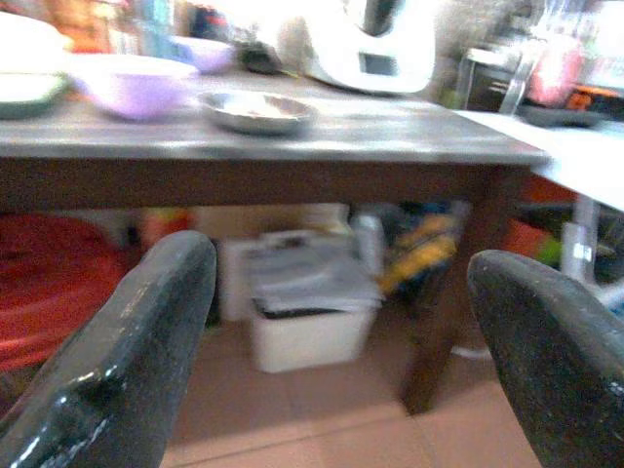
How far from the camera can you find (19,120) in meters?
0.468

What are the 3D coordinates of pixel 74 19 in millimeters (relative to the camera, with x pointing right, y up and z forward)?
(-510, 458, 846)

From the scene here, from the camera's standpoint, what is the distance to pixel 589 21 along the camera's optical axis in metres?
1.002

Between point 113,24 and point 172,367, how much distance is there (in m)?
0.926

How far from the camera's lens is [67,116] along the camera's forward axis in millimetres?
501

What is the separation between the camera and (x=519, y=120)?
3.091 feet

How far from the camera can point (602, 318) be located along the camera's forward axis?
0.067 meters

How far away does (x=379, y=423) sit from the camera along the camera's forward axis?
39.08 inches

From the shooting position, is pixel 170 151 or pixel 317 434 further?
pixel 317 434

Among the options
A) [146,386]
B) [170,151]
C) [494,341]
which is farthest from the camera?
[170,151]

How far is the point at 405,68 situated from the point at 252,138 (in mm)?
599

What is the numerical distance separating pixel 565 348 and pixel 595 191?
66.3 centimetres

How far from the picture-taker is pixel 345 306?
103.8cm

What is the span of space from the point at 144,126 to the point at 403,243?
849 mm

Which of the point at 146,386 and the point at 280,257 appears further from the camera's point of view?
the point at 280,257

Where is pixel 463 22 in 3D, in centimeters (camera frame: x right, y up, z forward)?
(41.1, 57.6, 108.1)

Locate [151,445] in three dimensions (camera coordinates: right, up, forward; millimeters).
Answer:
(-28, -37, 69)

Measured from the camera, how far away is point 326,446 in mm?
925

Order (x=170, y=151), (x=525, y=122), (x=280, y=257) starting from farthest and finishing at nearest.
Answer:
1. (x=280, y=257)
2. (x=525, y=122)
3. (x=170, y=151)

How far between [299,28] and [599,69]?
2.698 feet

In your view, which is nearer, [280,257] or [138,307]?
[138,307]

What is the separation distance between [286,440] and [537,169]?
2.576ft

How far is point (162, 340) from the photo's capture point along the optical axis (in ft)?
0.227
